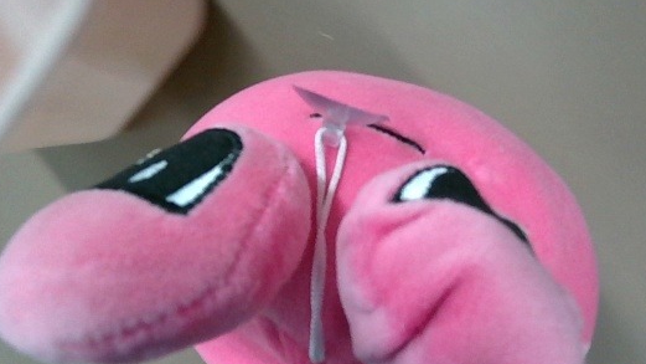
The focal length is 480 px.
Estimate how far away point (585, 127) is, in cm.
34.0
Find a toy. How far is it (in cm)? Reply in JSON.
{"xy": [417, 273], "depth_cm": 8.3}
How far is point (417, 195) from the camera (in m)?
0.091
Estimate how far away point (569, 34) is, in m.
0.332
